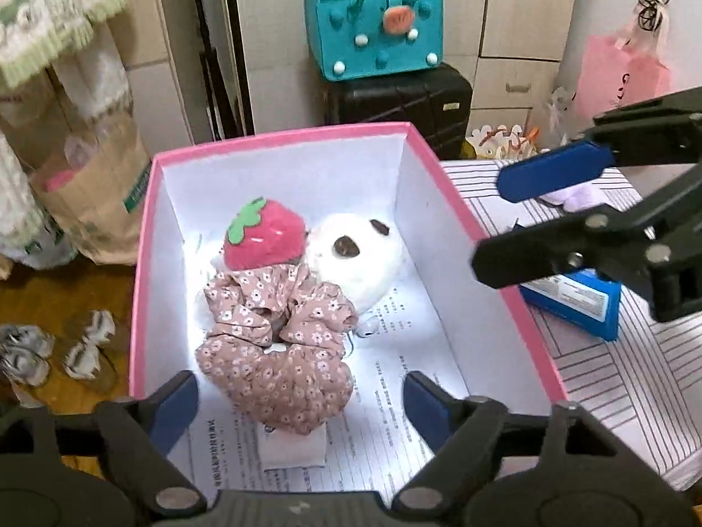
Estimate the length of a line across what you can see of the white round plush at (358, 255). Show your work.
Real span: about 6.8 cm
Opposite edges: (319, 222), (392, 283)
Span in pixels = sqrt((392 - 319)^2 + (283 - 222)^2) = 95 px
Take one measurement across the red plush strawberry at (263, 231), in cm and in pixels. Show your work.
Real span: about 5.7 cm
Opposite edges: (224, 238), (305, 225)
Span in pixels = sqrt((305 - 224)^2 + (238 - 225)^2) = 82 px
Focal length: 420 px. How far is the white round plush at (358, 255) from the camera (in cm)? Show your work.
Distance from the camera = focal length * real span / span in pixels = 420 * 6.8 / 95 = 30.1 cm
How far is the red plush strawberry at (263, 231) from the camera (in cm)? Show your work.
Distance from the camera = focal length * real span / span in pixels = 420 * 5.7 / 82 = 29.2 cm
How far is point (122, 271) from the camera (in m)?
1.214
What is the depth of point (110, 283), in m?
1.192
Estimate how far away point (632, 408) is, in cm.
24.9
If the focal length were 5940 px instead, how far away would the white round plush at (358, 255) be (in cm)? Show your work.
Distance from the camera = focal length * real span / span in pixels = 5940 * 6.8 / 95 = 425.2 cm
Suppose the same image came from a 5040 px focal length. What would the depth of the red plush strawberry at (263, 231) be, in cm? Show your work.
Distance from the camera = focal length * real span / span in pixels = 5040 * 5.7 / 82 = 350.3 cm
